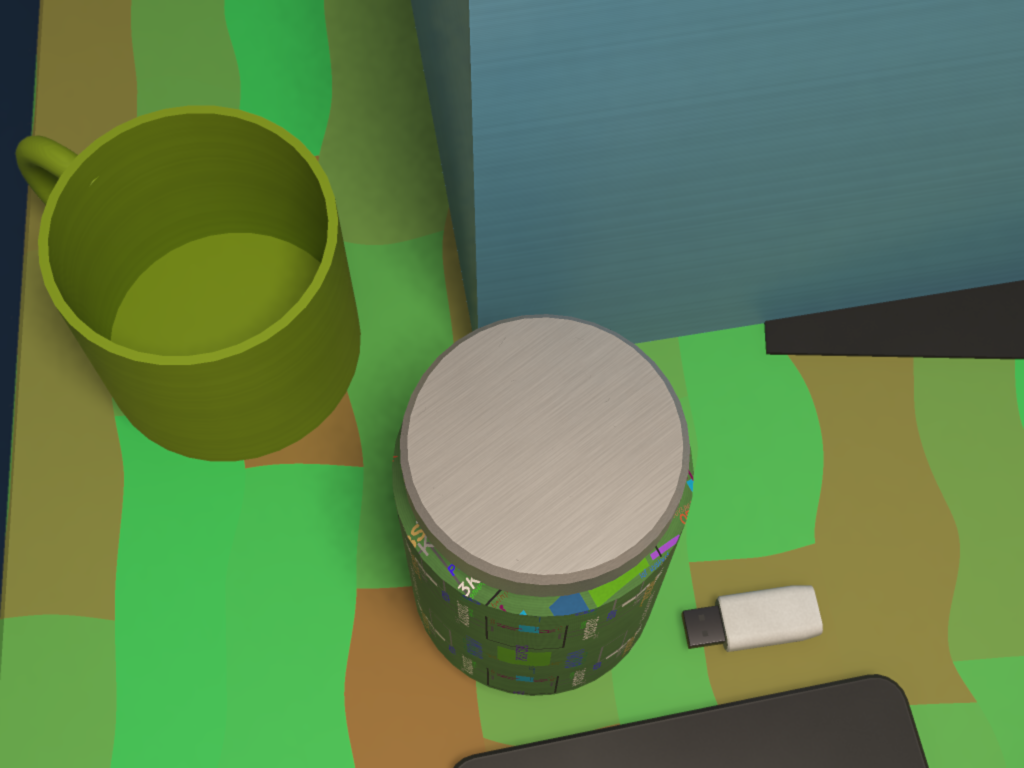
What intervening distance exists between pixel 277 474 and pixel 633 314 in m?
0.13

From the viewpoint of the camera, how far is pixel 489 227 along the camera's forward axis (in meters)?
0.42

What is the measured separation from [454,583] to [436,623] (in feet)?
0.21

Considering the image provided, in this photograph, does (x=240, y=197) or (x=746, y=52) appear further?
(x=240, y=197)

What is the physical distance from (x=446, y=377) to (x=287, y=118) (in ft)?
0.72

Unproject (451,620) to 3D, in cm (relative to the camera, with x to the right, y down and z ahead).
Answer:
(-1.7, 6.7, 40.5)

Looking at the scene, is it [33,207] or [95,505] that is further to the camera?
[33,207]

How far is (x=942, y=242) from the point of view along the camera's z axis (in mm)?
484

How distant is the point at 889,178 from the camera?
0.44m

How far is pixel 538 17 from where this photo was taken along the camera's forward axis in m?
0.34

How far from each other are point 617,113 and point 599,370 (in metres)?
0.07

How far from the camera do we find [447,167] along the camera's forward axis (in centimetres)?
50.8

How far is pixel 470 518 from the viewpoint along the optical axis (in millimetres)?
355

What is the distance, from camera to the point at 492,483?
359 millimetres

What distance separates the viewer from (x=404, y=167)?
544mm

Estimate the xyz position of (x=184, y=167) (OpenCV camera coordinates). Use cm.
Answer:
(-11.1, -7.3, 48.4)

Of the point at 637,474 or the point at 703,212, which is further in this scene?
the point at 703,212
